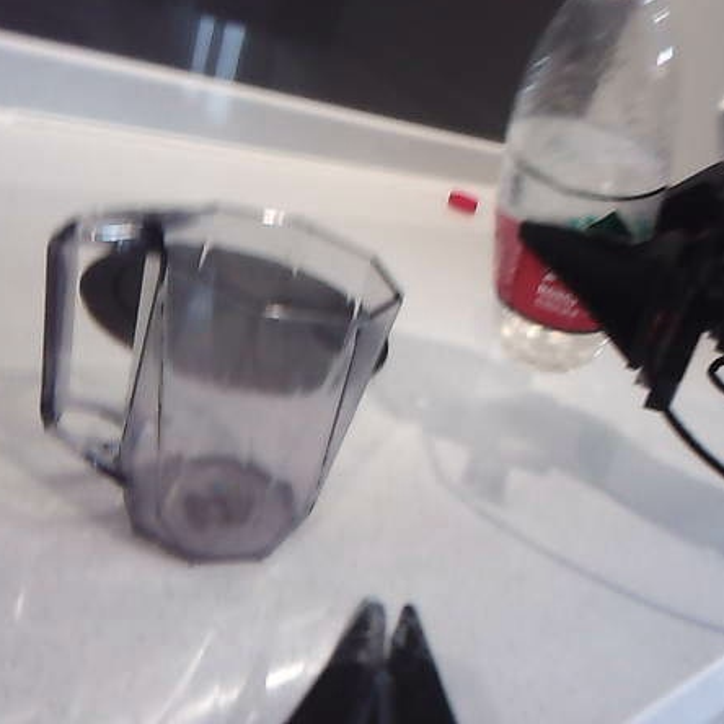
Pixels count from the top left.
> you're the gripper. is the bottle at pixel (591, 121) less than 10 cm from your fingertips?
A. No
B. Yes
A.
